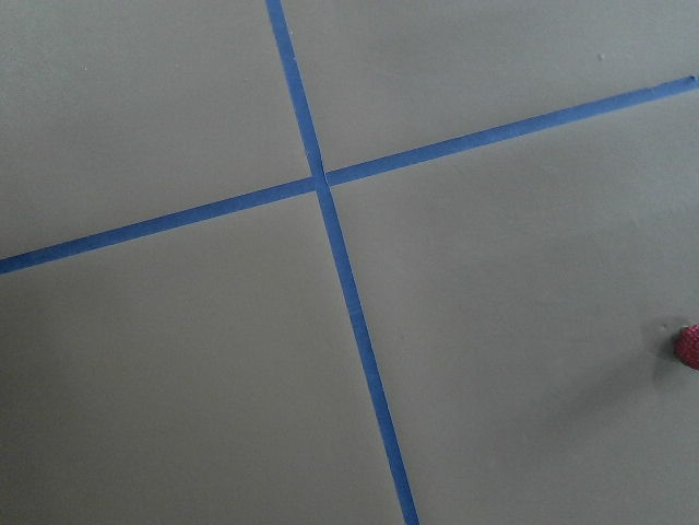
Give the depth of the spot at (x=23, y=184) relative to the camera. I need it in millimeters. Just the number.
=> 344
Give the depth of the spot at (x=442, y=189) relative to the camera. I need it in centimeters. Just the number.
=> 34.7
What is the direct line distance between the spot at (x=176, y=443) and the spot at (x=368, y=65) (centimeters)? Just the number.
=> 29.1
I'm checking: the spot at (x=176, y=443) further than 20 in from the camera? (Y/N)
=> N
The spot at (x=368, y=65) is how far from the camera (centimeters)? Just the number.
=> 34.3
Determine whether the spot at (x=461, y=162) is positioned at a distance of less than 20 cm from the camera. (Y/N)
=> N
